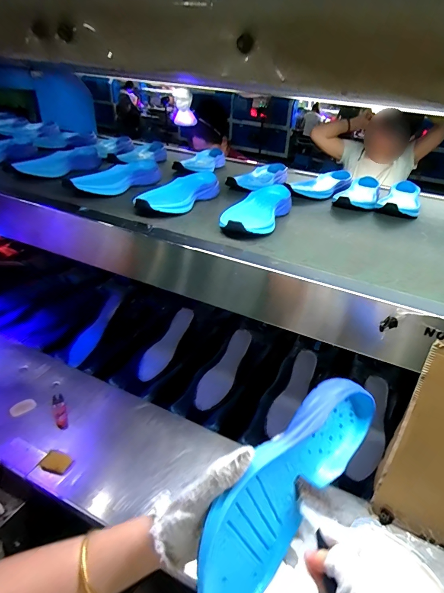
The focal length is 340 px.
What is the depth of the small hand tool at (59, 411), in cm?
74.5
